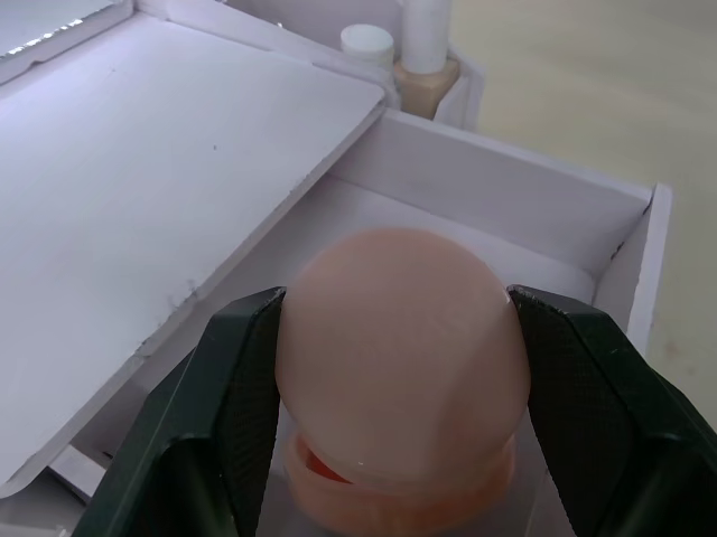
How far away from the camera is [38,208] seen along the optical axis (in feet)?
0.399

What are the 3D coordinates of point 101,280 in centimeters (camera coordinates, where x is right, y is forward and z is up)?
(-6.1, 10.5, -0.4)

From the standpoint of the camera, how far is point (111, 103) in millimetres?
154

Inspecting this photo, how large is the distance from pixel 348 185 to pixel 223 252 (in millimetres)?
88

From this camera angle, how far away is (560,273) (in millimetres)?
160

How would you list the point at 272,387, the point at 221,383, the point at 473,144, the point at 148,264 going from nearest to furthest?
the point at 221,383 → the point at 272,387 → the point at 148,264 → the point at 473,144

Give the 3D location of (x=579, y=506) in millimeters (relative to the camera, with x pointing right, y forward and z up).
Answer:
(34, 67, -37)

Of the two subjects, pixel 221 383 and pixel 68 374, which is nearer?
pixel 221 383

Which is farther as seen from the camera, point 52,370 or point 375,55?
point 375,55

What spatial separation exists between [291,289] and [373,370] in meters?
0.025

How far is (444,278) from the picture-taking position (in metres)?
0.089

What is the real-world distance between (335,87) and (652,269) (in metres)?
0.114

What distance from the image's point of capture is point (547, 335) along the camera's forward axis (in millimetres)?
79

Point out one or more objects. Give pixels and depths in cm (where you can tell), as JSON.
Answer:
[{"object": "drawer floor", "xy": [370, 224]}, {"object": "rounded sponge", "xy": [401, 352], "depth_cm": 8.1}]

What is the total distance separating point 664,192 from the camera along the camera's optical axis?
0.438ft

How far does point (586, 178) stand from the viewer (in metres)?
0.138

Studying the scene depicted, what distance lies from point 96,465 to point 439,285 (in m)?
0.081

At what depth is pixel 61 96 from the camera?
15.7cm
